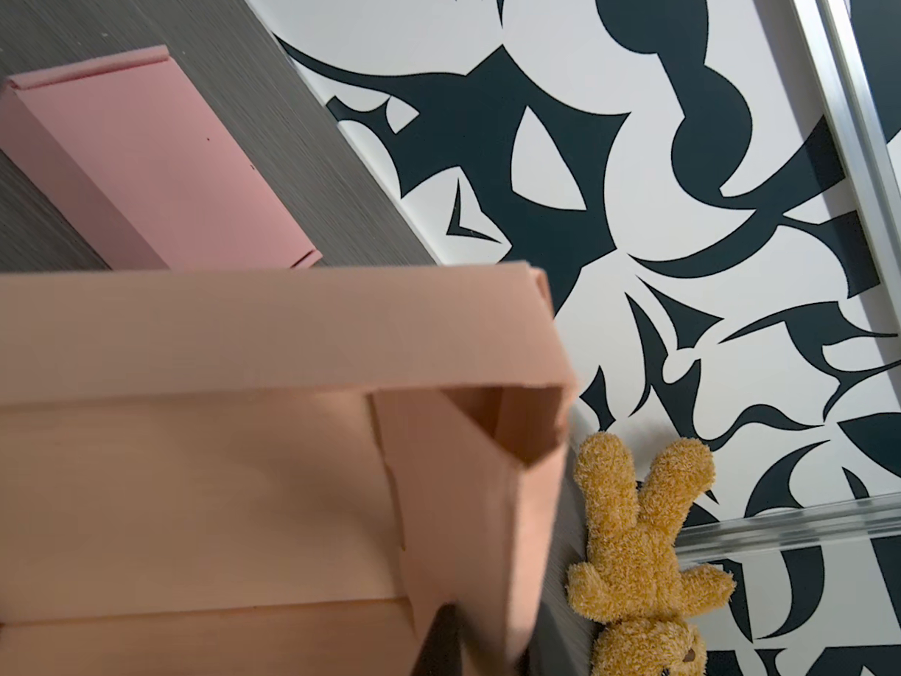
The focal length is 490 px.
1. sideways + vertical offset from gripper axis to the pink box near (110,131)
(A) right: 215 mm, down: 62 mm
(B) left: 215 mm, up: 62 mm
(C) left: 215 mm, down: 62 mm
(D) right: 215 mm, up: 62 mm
B
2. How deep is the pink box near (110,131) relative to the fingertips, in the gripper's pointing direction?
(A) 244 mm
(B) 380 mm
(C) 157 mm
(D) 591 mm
A
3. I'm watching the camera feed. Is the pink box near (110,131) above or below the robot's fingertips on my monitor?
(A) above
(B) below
A
